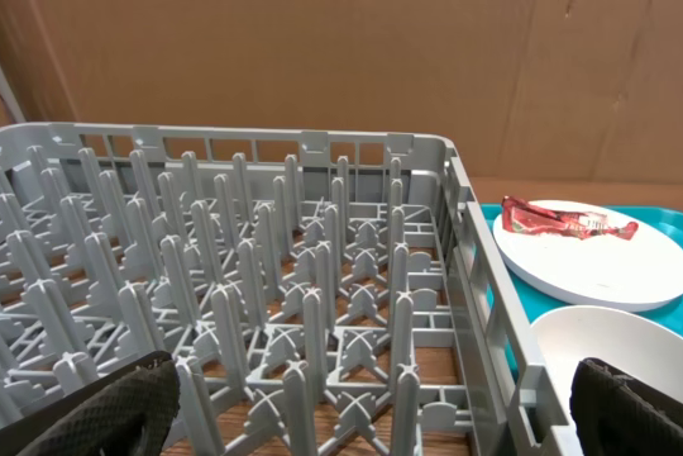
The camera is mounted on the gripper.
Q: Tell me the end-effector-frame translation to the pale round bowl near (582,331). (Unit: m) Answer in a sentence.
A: Shift 0.15 m to the right, 0.12 m down and 0.16 m forward.
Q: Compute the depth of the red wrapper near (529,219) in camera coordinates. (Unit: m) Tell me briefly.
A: Estimated at 0.45 m.
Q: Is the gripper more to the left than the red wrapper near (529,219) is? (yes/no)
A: yes
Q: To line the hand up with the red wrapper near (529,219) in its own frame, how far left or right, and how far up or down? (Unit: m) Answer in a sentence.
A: To center the red wrapper near (529,219) on the tool axis, the gripper moves 0.17 m to the right and 0.12 m down.
